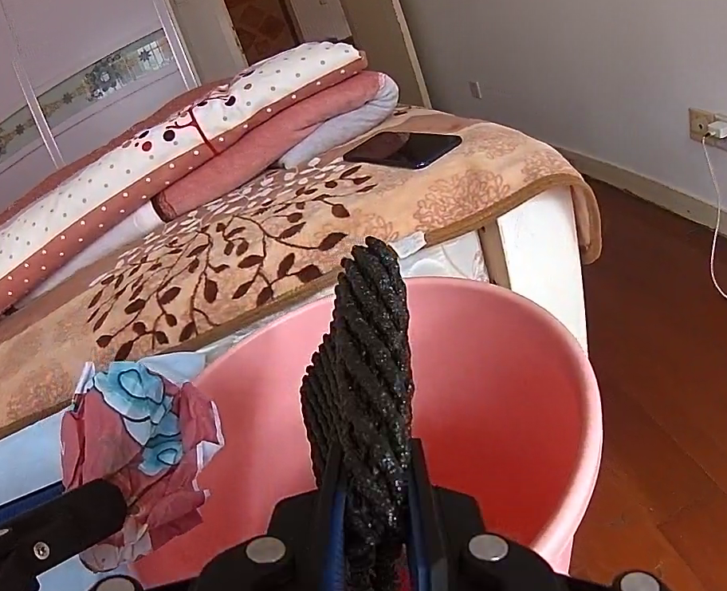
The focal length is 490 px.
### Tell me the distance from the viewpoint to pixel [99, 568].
13.2 centimeters

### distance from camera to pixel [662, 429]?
66.2 centimeters

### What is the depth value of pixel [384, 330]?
12.5 centimeters

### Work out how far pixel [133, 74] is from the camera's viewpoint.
219.8 centimeters

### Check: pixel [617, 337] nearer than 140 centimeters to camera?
yes

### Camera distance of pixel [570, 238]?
51.4 centimeters

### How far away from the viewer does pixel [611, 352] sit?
84.6 centimeters

